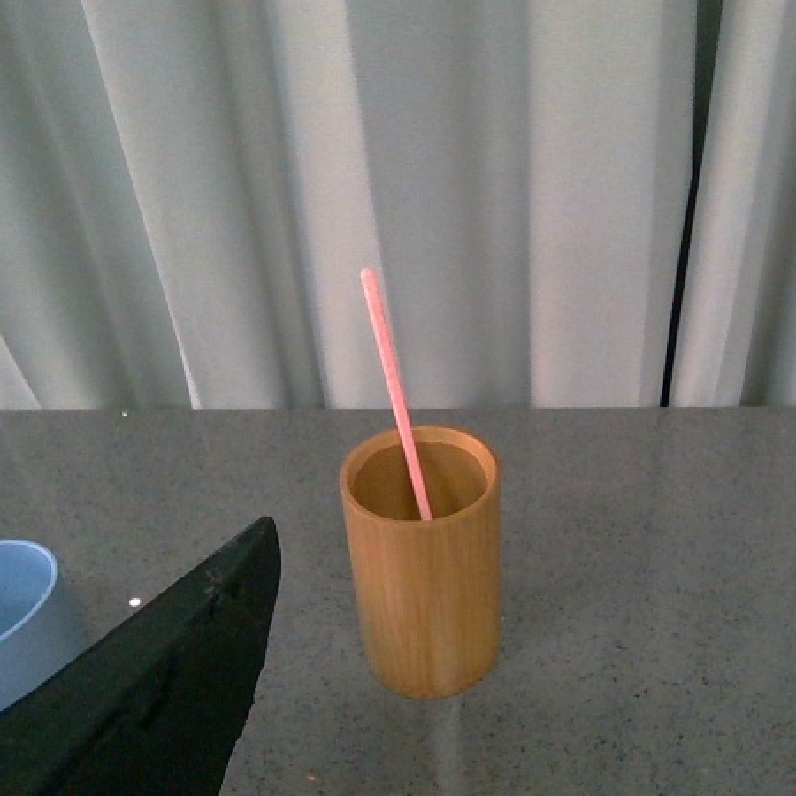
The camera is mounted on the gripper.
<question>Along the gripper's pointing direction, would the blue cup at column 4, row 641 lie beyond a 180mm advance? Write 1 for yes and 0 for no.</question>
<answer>0</answer>
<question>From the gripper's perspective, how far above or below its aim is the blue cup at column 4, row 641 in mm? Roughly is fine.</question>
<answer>170mm down</answer>
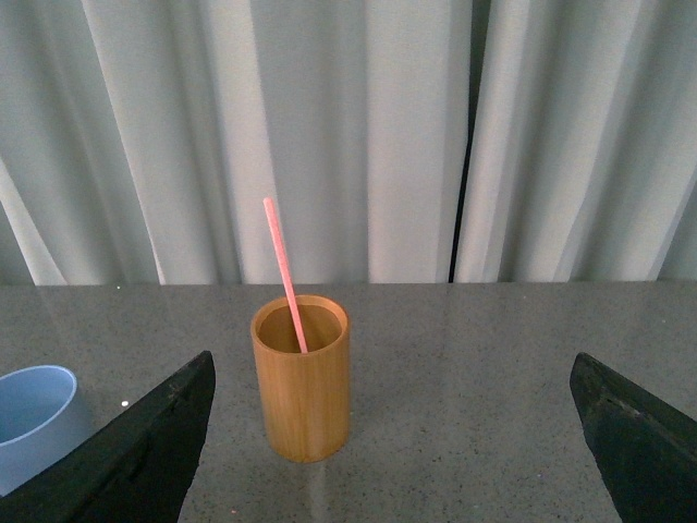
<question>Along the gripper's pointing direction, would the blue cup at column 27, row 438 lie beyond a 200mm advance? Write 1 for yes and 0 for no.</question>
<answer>0</answer>
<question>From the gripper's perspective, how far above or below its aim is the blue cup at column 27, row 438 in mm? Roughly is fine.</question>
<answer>171mm down</answer>
